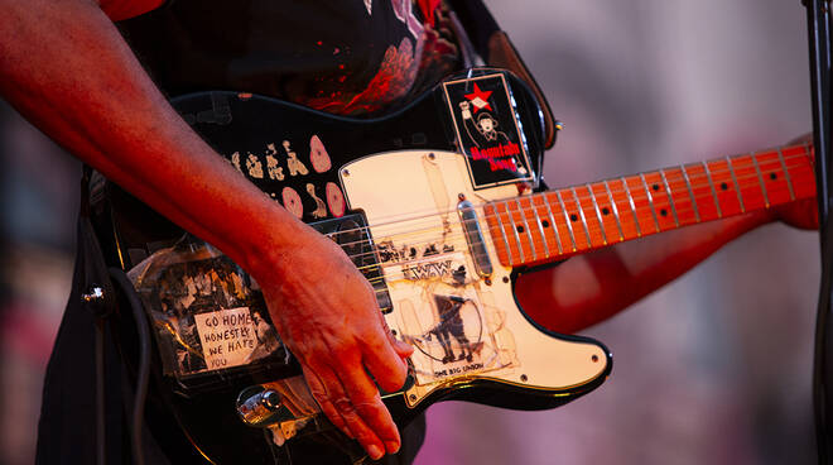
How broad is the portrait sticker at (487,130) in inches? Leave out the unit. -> 2.2
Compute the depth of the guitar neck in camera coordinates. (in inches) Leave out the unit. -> 32.4
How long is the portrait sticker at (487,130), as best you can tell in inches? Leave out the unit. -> 3.9
